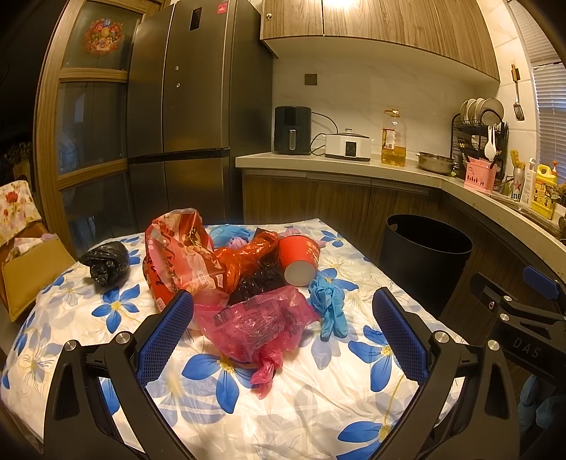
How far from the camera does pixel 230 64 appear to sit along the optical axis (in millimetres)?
766

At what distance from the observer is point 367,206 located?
946mm

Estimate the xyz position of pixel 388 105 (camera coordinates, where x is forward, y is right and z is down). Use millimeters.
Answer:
(1175, 727, -856)

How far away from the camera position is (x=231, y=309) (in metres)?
0.206

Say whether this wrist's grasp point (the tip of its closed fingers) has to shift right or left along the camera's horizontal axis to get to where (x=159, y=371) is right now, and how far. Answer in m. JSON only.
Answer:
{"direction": "left", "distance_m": 0.050}

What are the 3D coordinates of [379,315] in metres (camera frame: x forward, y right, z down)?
(0.100, 0.051, 0.043)

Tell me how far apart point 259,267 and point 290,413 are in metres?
0.233

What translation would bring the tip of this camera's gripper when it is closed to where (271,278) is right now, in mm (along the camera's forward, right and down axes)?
(157, -13, 27)

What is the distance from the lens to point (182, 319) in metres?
0.094

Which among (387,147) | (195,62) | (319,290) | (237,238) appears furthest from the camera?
(387,147)

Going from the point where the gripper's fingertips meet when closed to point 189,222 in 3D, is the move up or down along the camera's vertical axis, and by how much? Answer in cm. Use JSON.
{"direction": "up", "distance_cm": 4.9}

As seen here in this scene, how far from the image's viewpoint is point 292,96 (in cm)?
132.1

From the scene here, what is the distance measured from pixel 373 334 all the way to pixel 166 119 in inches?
46.20

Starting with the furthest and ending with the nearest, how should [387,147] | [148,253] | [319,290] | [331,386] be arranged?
[387,147] → [319,290] → [148,253] → [331,386]

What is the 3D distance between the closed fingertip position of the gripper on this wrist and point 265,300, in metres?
0.094

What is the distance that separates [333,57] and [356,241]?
4.160ft

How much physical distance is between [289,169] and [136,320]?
878mm

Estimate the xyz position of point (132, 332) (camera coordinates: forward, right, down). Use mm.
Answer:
(222, -202, 136)

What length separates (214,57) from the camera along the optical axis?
0.712 metres

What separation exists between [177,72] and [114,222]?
3.208 ft

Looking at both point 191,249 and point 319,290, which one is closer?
point 191,249

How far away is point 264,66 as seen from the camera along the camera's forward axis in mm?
1116

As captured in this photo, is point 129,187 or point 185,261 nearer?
point 185,261

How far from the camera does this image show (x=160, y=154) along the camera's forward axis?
96.7cm

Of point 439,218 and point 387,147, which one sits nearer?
point 439,218

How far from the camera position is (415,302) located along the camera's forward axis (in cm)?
31.5

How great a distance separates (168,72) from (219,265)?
3.621 feet
